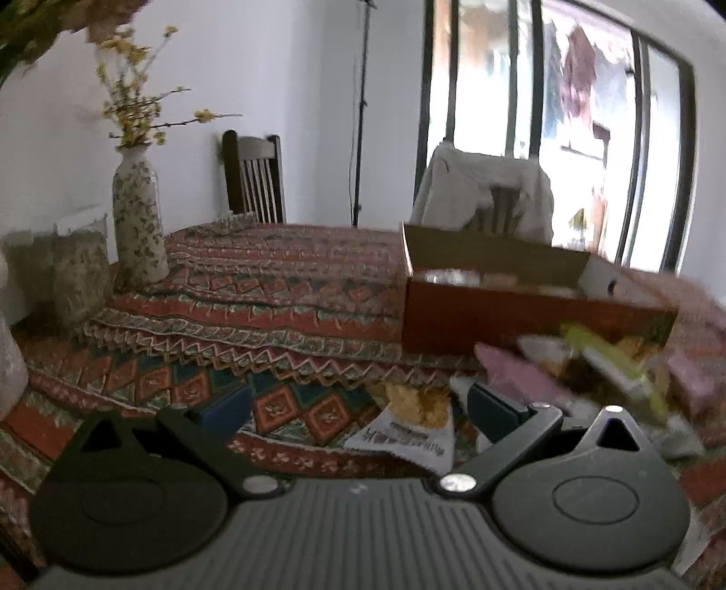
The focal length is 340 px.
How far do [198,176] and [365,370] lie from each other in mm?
675

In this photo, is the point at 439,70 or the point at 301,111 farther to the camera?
the point at 439,70

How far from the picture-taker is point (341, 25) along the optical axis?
1.501 metres

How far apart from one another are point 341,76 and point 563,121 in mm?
1790

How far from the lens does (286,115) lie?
4.036 ft

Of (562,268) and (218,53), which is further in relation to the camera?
(218,53)

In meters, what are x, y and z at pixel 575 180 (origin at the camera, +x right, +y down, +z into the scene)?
(2.445, -1.388, 3.129)

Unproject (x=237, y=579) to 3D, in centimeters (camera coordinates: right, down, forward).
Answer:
(-1.8, 3.9, 3.4)

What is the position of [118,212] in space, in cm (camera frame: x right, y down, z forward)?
(-32.0, -11.9, 35.2)

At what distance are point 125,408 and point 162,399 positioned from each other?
1.26 inches

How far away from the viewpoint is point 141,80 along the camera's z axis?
1.014 feet

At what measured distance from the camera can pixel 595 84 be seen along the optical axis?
203.8cm

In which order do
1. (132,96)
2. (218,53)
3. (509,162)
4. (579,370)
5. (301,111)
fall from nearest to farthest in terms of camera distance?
(579,370) → (132,96) → (218,53) → (509,162) → (301,111)

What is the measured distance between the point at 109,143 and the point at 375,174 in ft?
5.358

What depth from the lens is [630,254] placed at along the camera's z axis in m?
2.003

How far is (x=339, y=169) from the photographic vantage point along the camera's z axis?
1.861 meters

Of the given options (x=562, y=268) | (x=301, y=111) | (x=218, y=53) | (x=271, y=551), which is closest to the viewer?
(x=271, y=551)

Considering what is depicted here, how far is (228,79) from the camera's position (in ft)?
2.382

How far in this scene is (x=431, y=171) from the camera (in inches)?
47.85

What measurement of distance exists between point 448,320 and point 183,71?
732mm

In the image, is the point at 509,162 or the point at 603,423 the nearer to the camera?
the point at 603,423

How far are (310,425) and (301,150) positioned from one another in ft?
5.170

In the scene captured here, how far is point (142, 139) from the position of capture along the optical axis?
0.339 m
